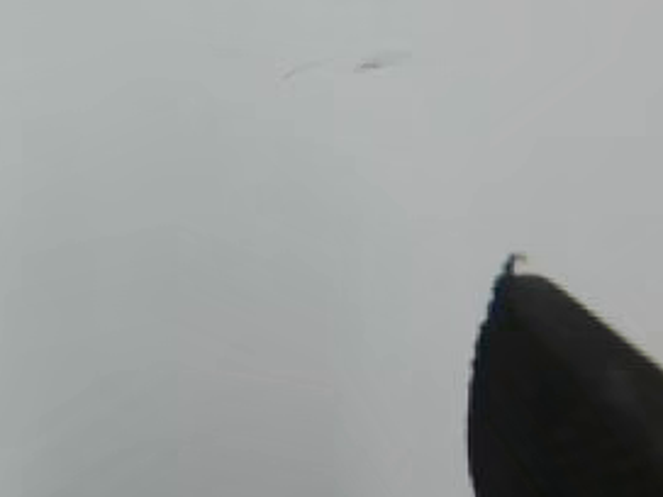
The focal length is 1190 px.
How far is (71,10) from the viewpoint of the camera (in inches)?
14.61

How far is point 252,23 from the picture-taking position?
380mm

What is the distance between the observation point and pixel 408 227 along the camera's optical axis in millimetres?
357

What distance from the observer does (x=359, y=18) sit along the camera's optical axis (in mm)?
388

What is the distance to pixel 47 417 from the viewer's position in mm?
314

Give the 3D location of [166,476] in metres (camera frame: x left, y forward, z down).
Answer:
(0.043, 0.313, 0.059)

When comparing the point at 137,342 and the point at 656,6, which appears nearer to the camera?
the point at 137,342

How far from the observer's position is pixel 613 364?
4.10 inches

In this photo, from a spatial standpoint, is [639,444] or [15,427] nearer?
[639,444]

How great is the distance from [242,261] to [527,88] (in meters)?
0.11

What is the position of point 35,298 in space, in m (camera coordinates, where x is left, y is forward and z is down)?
(0.082, 0.328, 0.014)

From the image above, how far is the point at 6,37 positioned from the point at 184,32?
5.6 centimetres

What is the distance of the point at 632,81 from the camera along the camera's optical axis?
394 millimetres

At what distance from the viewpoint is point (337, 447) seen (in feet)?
1.07

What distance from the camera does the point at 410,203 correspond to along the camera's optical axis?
361 mm

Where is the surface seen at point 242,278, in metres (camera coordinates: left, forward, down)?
(0.025, 0.341, 0.009)

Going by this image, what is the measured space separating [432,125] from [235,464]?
0.12 metres

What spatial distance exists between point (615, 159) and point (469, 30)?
0.201 feet

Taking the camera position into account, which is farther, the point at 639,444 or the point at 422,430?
the point at 422,430

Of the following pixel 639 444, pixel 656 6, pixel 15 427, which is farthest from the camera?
pixel 656 6

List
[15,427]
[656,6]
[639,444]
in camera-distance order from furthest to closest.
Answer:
[656,6]
[15,427]
[639,444]

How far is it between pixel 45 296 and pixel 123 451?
4.9 centimetres

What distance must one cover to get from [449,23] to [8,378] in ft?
0.60
